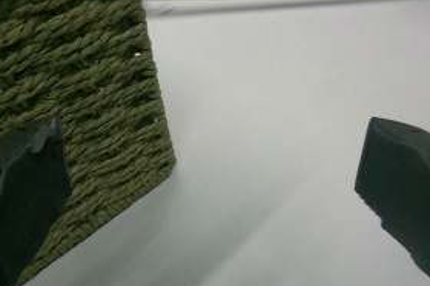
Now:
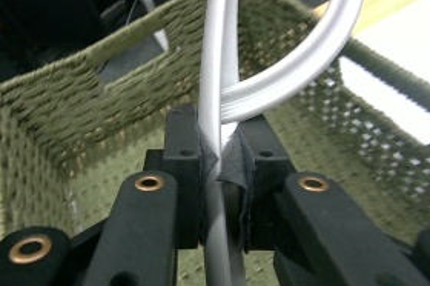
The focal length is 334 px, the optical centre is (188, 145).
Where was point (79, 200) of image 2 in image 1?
out of view
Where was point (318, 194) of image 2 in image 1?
on the gripper
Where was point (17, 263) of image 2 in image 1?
on the gripper
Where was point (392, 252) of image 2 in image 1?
on the gripper
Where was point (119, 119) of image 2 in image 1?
out of view
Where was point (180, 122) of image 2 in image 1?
on the gripper
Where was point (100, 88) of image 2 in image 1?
out of view
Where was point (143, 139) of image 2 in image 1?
out of view
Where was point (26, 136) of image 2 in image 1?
out of view
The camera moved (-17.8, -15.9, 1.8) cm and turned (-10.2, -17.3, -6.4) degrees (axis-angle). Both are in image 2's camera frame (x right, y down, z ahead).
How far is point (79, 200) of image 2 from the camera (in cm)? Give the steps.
Same point in image 1: out of view, so can't triangulate
Depth by eye ≈ 33.6 cm
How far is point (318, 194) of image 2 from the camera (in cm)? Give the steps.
Same point in image 1: it moves with the camera, so can't triangulate
Depth by eye ≈ 7.4 cm
